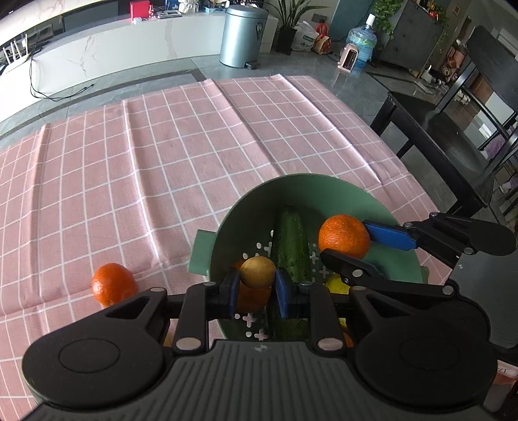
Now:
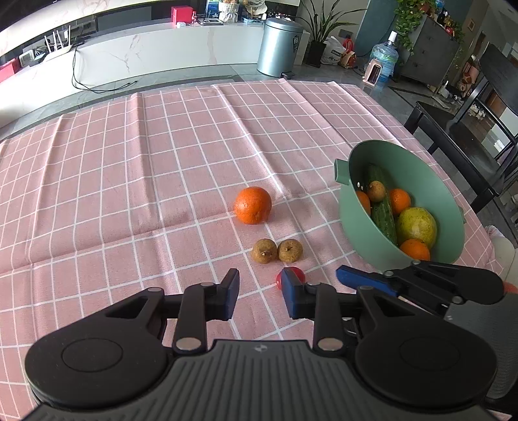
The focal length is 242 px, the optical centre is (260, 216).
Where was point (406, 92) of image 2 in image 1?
[386, 77]
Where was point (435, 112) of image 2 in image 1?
[412, 103]
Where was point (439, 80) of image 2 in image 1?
[422, 64]
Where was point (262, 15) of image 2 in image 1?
[226, 3]
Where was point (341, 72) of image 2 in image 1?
[314, 58]
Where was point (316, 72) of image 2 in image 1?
[286, 60]
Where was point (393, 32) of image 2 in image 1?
[372, 16]
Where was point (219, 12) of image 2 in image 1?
[179, 3]
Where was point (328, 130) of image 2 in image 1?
[250, 146]
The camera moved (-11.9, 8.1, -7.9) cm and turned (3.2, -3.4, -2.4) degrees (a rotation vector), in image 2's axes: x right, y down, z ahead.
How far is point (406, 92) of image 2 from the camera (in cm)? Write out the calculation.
In image 1: (386, 77)
Lens distortion: too large to triangulate
Depth ≈ 202.1 cm
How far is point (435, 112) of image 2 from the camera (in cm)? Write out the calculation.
In image 1: (412, 103)
Lens distortion: too large to triangulate
Depth ≈ 63.8 cm
